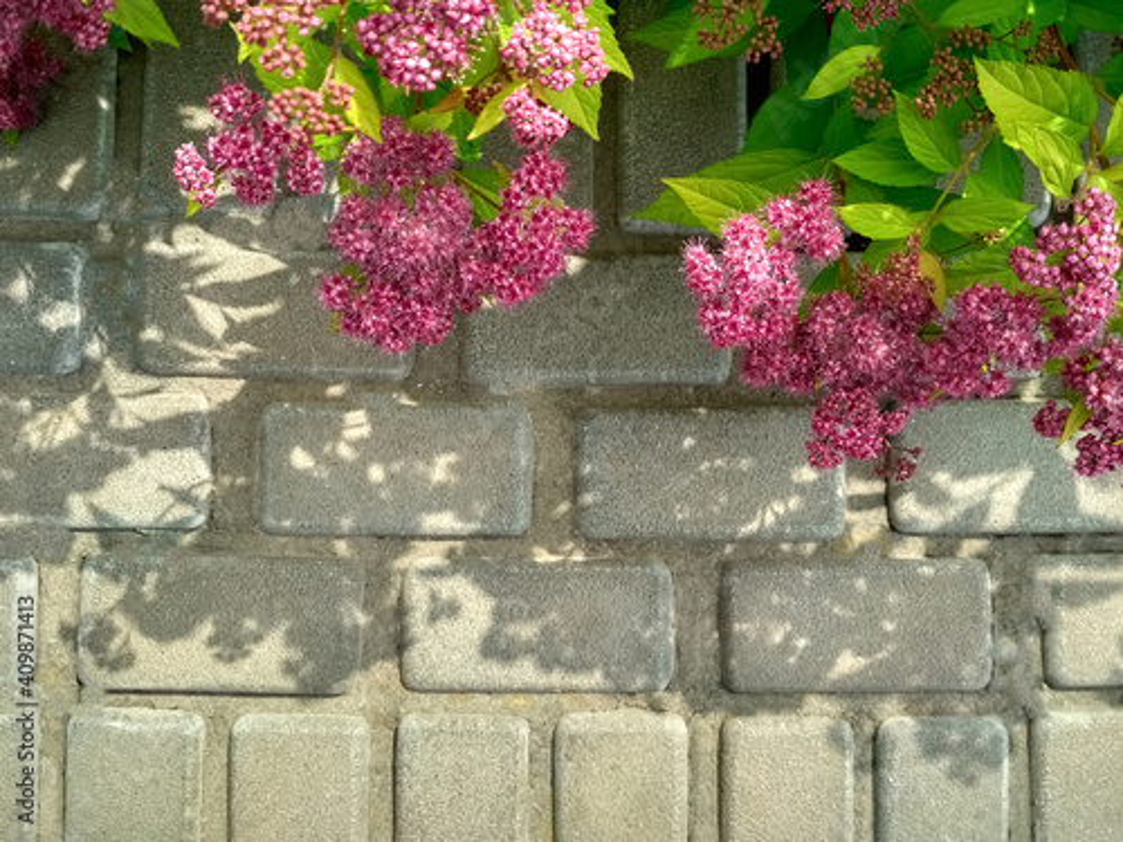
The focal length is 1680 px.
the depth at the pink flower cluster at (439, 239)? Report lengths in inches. Roughly 37.0 inches from the viewpoint.
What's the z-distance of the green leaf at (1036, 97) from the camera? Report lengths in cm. 97.2 centimetres from the camera.
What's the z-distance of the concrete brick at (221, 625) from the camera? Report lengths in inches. 48.1 inches or so.
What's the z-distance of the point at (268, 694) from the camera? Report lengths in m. Estimated at 1.230 metres.
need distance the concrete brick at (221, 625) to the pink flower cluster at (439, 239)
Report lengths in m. Looks like 0.417 metres.
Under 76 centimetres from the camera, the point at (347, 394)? No
